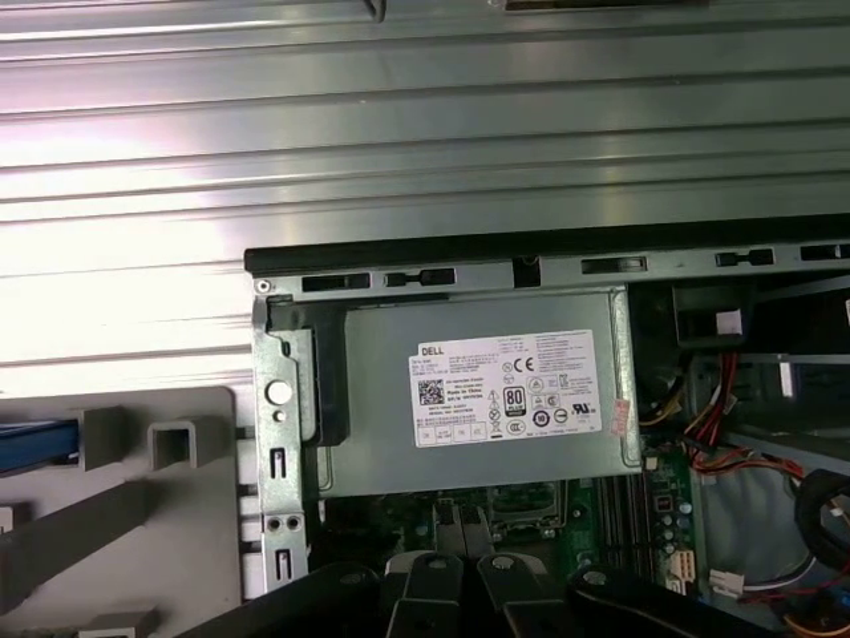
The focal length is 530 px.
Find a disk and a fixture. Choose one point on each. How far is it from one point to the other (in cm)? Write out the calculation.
Disk: pixel (33, 445), depth: about 29.1 cm
Fixture: pixel (148, 505), depth: about 36.1 cm
Gap in the image plane: about 6.4 cm
Depth gap = 36.1 - 29.1 = 7.0 cm
Distance = sqrt(gap in the image plane^2 + depth gap^2) = sqrt(6.4^2 + 7.0^2) = 9.5 cm
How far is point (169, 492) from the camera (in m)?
0.36
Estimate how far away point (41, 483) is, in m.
0.36
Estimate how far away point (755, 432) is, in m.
0.32
